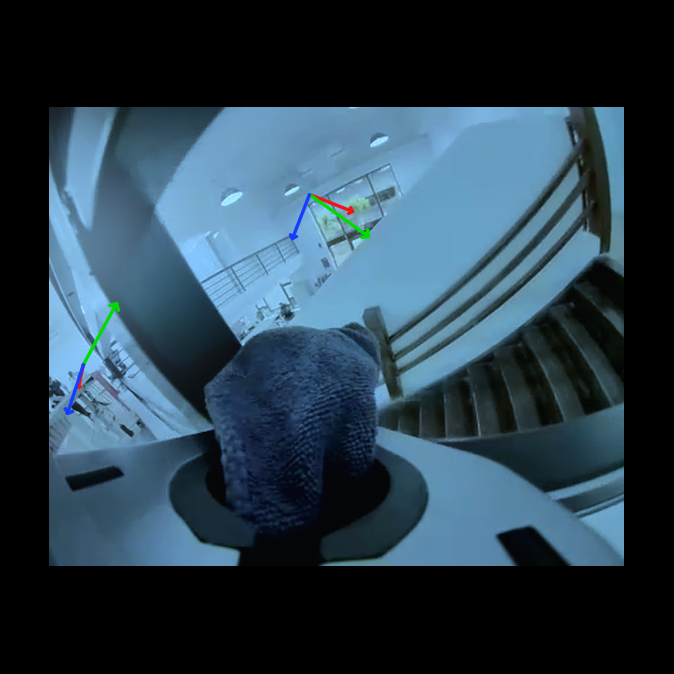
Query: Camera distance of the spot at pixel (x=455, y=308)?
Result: 1.42 m
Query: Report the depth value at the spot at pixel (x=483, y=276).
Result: 1.21 m
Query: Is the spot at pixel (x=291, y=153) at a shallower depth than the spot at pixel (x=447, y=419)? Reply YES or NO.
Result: NO
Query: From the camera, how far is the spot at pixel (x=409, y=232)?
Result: 1.23 m
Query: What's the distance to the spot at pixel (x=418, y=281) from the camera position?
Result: 1.41 m
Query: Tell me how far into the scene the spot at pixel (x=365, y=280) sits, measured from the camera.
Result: 1.55 m
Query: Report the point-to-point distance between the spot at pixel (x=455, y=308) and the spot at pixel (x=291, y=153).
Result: 5.09 m
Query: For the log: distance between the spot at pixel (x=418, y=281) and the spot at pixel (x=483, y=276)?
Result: 0.48 m
